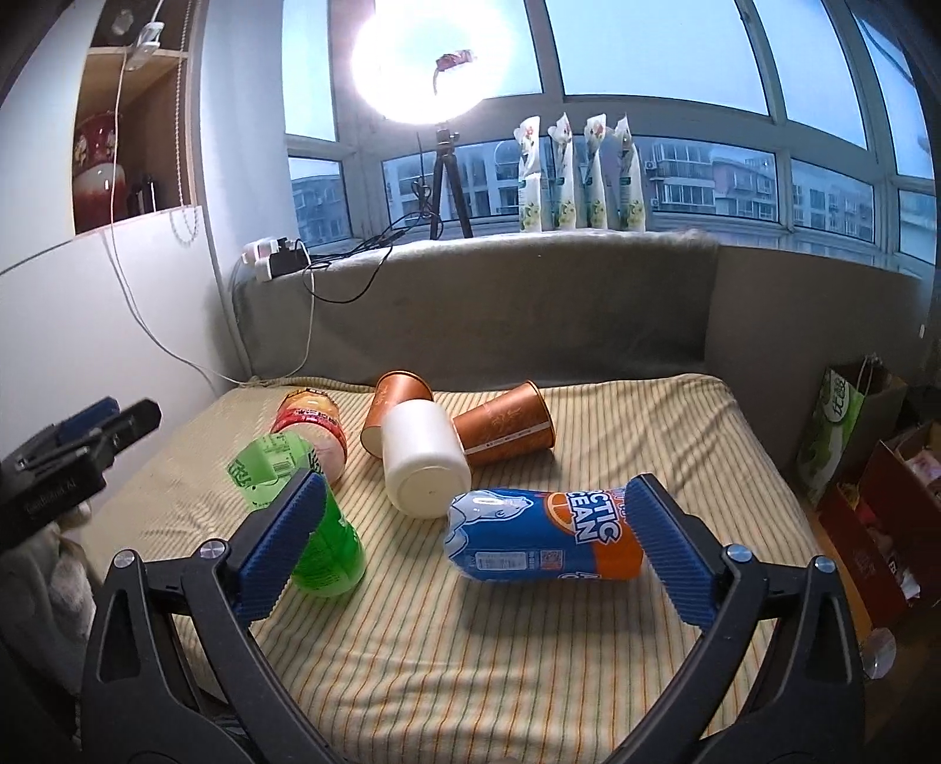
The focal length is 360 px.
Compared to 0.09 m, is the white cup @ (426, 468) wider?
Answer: Nope
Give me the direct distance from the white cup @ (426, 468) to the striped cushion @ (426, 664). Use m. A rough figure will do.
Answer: The distance separating the white cup @ (426, 468) and the striped cushion @ (426, 664) is roughly 0.14 m.
